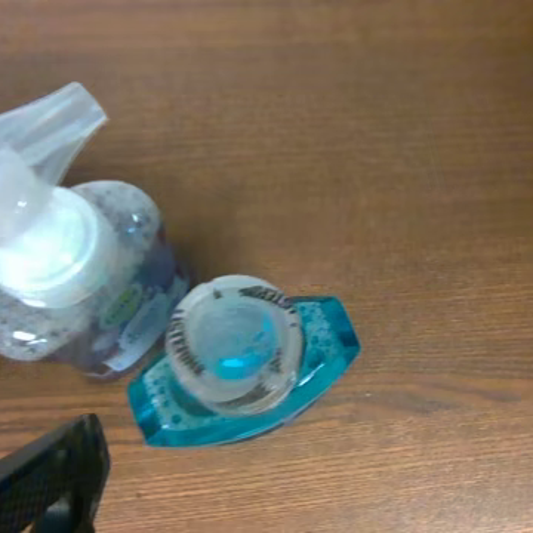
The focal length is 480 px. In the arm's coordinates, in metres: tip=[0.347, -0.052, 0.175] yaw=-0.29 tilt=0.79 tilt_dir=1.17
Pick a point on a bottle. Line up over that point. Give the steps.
Bottle: at (83, 286)
Going straight down, the gripper lands at: (293, 443)
Gap right in the image ≈ -0.080 m
Gap up in the image ≈ 0.051 m
Image right, in the arm's axes = (cos(yaw), sin(yaw)) = (cos(-0.29), sin(-0.29)) = (0.958, -0.286)
Image up, in the arm's axes = (-sin(yaw), cos(yaw)) = (0.286, 0.958)
Move = gap right × image right + gap up × image up = -0.080 × (0.958, -0.286) + 0.051 × (0.286, 0.958) = (-0.062, 0.072) m
Goal = tip + move = (0.347, -0.052) + (-0.062, 0.072) = (0.285, 0.020) m
Length of the move = √((-0.062)² + 0.072²) = 0.095 m
Lined up before moving (within 0.02 m)? 0.095 ≥ 0.02, so no
